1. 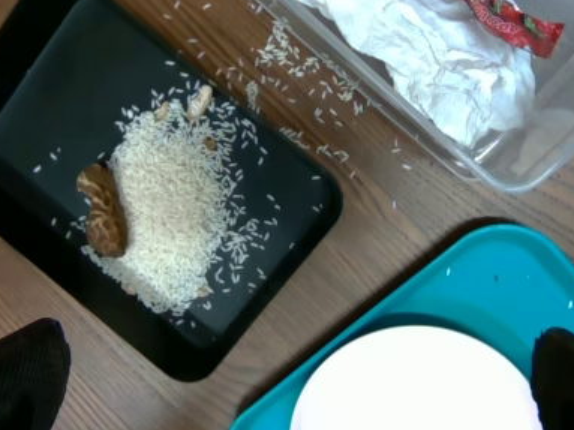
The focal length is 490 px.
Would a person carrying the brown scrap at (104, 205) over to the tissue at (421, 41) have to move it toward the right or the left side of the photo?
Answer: right
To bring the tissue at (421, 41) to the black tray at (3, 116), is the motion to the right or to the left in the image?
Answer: left
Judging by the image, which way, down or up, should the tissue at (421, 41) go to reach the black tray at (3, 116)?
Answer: down
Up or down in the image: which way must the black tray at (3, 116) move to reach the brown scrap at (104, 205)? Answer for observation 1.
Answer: down
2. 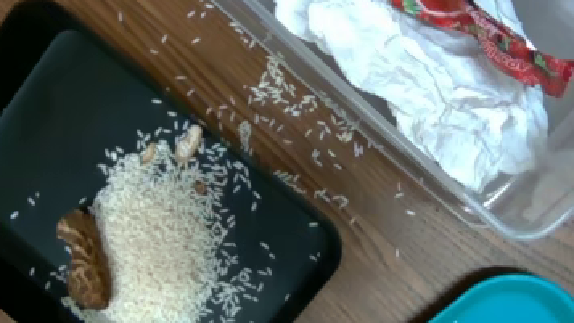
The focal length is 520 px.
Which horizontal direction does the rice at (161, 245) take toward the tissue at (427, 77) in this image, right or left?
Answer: right
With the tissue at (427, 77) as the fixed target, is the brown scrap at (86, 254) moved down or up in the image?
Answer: up
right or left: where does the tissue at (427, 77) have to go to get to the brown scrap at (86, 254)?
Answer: left
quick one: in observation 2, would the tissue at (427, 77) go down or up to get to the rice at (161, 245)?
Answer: down
